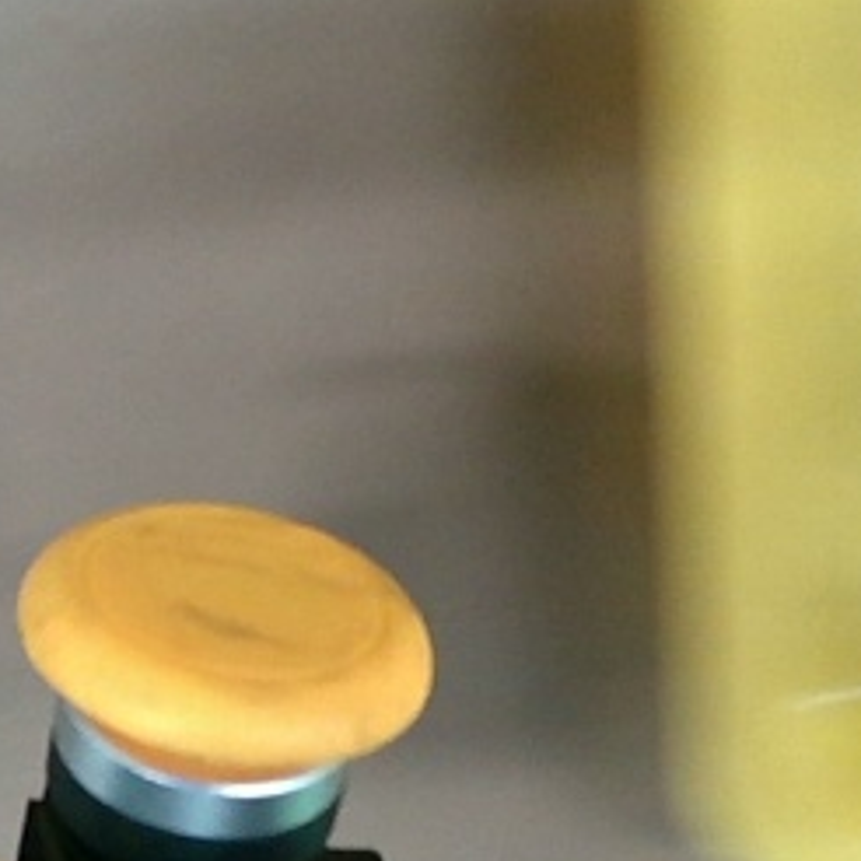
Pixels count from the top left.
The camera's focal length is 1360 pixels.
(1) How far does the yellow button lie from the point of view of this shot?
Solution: 126 mm or so.
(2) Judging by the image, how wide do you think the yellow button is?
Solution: Roughly 39 mm.
